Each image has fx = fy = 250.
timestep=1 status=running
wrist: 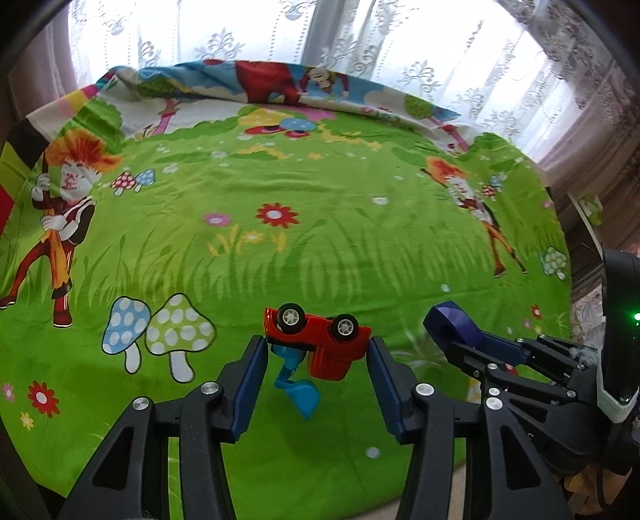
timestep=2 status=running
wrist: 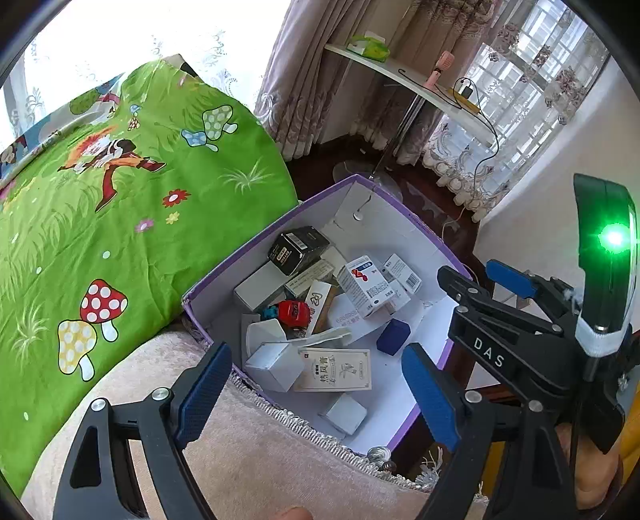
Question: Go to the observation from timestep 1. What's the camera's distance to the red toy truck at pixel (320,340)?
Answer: 111 mm

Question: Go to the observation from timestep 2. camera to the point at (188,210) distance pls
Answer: 248 mm

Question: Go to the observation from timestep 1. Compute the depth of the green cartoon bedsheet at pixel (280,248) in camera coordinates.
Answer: 217 mm

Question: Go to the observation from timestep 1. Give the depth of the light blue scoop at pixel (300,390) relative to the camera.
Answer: 112 mm

